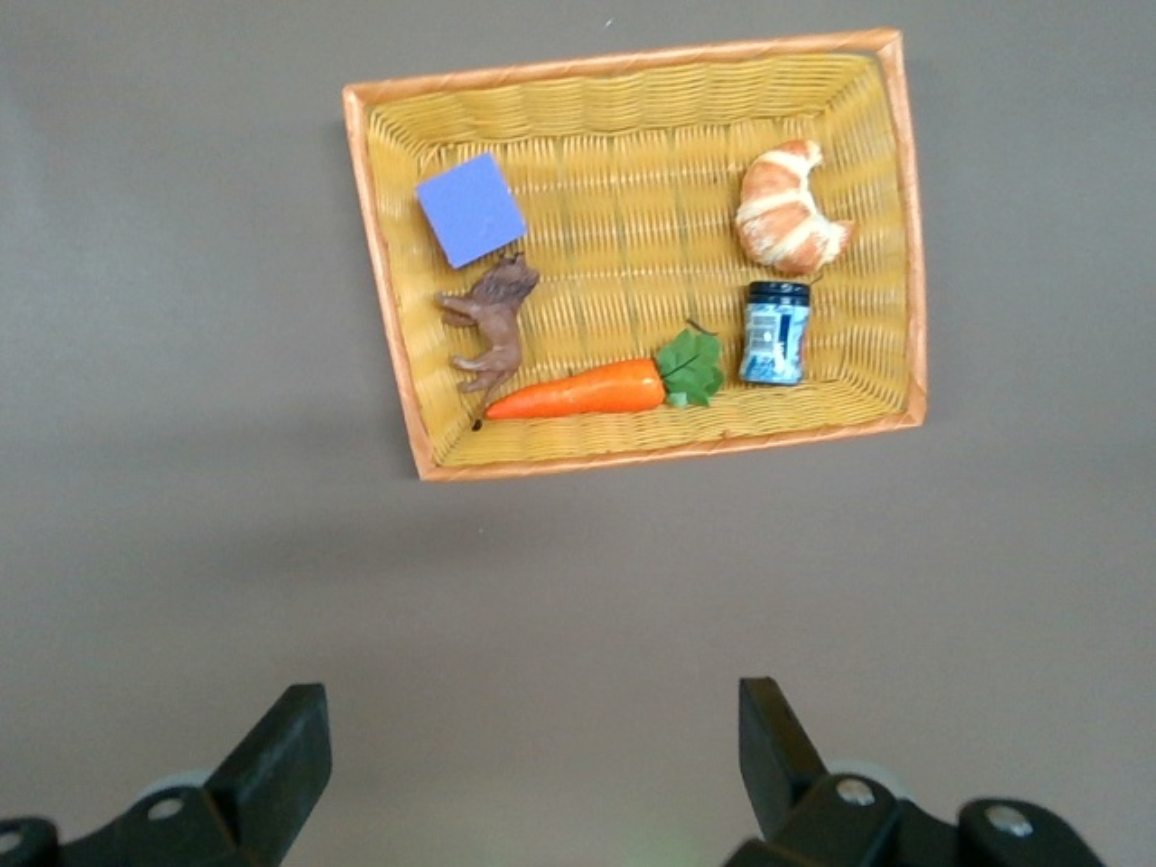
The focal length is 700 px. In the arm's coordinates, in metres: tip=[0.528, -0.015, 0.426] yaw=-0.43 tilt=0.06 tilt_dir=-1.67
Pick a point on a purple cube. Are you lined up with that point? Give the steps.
Purple cube: at (466, 199)
Going straight down, the gripper lands at: (554, 426)
Error right in the image ≈ -0.057 m
Error up in the image ≈ 0.167 m
Image right, in the arm's axes = (cos(yaw), sin(yaw)) = (cos(-0.43), sin(-0.43)) = (0.909, -0.417)
Image up, in the arm's axes = (-sin(yaw), cos(yaw)) = (0.417, 0.909)
Move = error right · image right + error up · image up = -0.057 · (0.909, -0.417) + 0.167 · (0.417, 0.909) = (0.018, 0.176) m
New position = tip + move = (0.528, -0.015) + (0.018, 0.176) = (0.546, 0.161) m
Distance to move = √(0.018² + 0.176²) = 0.177 m
Lined up (within 0.02 m)? 0.177 ≥ 0.02, so no
